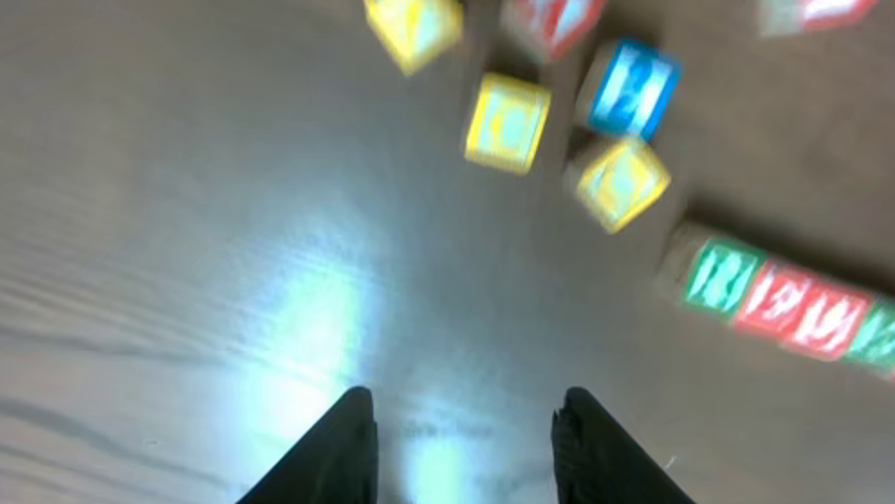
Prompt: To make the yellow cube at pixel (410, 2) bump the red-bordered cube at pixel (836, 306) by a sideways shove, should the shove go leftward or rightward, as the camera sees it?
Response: rightward

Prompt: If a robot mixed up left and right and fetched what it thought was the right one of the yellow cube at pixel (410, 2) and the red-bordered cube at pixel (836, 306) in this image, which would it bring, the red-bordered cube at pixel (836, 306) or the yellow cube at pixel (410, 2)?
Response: the yellow cube

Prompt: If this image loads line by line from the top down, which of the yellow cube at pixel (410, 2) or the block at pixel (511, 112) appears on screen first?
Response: the yellow cube

